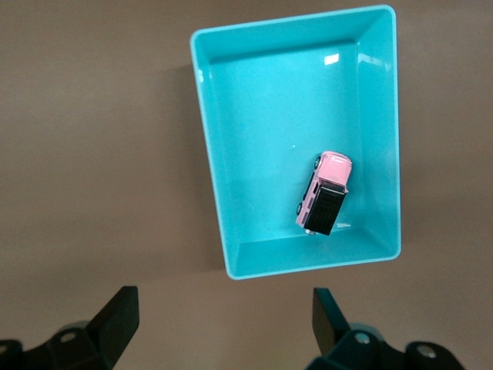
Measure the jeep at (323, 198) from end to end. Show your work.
Physical size ~ 13.1 cm
Edge pixels: (309, 233), (342, 154)
Size in pixels = sqrt((342 - 309)**2 + (233 - 154)**2) = 86 px
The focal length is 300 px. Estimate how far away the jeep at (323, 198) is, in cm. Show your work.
Distance from the camera = focal length * physical size / size in pixels = 300 * 13.1 / 86 = 45.7 cm
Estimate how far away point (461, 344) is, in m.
0.56
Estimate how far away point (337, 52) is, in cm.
44.3
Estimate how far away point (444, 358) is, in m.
0.09
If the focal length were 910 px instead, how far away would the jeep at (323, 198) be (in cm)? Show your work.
Distance from the camera = focal length * physical size / size in pixels = 910 * 13.1 / 86 = 138.6 cm
